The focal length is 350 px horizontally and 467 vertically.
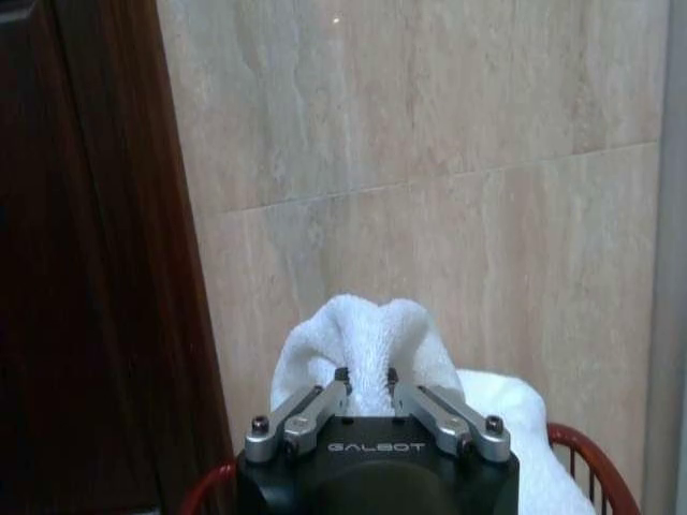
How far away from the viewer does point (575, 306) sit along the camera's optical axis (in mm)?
393

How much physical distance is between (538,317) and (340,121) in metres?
0.280

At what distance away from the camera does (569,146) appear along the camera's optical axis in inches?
14.28

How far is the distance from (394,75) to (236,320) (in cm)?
28.2

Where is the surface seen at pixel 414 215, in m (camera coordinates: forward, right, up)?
(0.393, 0.077, 0.041)

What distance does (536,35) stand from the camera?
1.140ft

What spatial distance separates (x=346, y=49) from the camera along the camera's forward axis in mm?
368

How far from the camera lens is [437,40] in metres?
0.358

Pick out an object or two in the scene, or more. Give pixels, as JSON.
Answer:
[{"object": "towel", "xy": [354, 334]}]

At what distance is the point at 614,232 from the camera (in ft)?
1.225

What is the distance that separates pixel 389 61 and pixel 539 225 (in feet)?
0.694

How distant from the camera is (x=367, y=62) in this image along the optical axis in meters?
0.368

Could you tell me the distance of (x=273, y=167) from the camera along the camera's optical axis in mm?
397

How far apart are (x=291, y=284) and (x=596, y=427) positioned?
1.274 ft

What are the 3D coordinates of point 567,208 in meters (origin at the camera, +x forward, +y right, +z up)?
(0.375, 0.239, 0.044)
